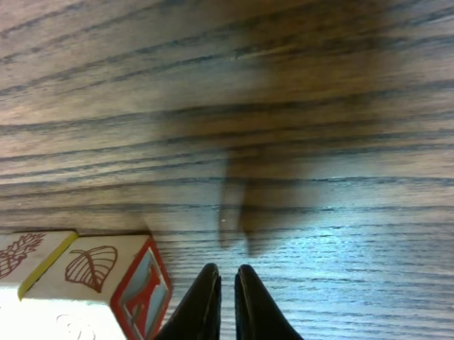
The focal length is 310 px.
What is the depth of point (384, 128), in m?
0.076
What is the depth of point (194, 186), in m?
0.094
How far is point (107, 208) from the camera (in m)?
0.105
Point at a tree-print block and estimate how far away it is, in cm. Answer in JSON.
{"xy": [103, 287], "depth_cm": 8.7}
